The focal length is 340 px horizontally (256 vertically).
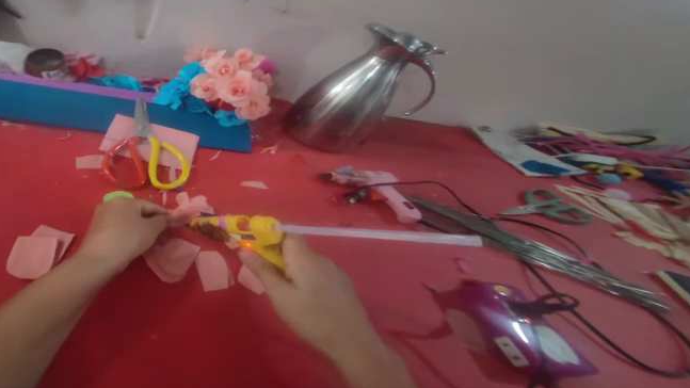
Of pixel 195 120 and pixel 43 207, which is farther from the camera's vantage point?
pixel 195 120

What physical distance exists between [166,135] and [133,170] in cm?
9.7

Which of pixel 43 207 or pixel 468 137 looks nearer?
pixel 43 207

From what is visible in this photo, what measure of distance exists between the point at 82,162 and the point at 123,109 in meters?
0.148

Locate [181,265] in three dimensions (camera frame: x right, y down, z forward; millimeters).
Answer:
(-151, 104, 341)

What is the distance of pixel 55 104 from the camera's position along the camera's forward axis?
0.362 metres

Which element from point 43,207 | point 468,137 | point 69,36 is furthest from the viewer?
point 468,137

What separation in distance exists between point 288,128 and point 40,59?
49.1cm

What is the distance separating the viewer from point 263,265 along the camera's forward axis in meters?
0.331

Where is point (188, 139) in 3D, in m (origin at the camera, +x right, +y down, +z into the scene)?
(-0.204, -0.096, 0.467)

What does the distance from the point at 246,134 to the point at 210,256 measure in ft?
0.923

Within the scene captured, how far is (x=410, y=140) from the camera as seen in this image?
834 mm

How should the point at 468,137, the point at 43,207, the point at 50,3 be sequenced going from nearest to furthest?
the point at 43,207, the point at 50,3, the point at 468,137

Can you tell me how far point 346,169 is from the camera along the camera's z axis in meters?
0.599

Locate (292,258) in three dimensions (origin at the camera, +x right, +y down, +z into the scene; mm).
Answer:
(-41, 72, 317)

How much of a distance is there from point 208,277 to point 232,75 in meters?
0.362

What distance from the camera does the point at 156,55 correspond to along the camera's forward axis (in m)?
0.511

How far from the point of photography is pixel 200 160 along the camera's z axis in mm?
468

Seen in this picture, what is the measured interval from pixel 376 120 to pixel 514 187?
33.0 centimetres

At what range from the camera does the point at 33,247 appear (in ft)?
0.811

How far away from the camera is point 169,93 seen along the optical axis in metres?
0.474

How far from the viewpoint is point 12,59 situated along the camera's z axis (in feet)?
1.091
